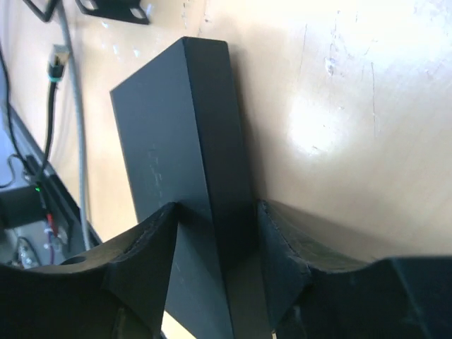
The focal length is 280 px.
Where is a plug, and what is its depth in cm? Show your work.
Location: (60, 52)
Edges: (53, 81), (62, 45)
Apparent size = √((62 − 53)² + (81 − 45)²) = 37 px
Actual size ≈ 3.8 cm
Depth = focal length × actual size ÷ apparent size = 280 × 3.8 ÷ 37 = 28.8 cm
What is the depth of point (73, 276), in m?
0.05
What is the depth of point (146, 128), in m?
0.16
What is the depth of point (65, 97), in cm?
31.0
